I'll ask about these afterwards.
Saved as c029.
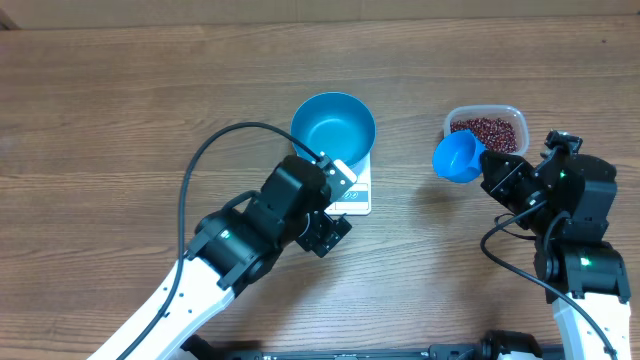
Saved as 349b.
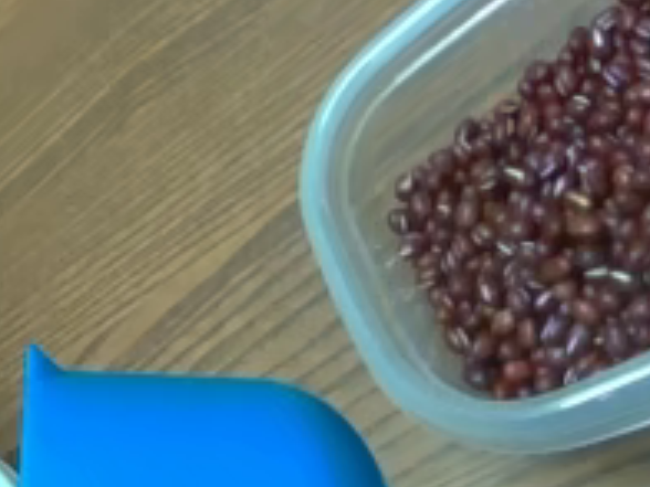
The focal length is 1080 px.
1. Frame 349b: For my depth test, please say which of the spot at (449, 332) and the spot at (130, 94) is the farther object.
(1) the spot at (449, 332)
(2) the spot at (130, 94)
2
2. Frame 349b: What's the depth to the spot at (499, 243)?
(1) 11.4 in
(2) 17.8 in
1
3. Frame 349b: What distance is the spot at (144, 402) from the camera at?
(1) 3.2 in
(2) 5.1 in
2
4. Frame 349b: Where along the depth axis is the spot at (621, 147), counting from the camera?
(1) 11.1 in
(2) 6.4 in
1
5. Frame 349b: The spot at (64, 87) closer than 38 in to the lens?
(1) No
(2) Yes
2
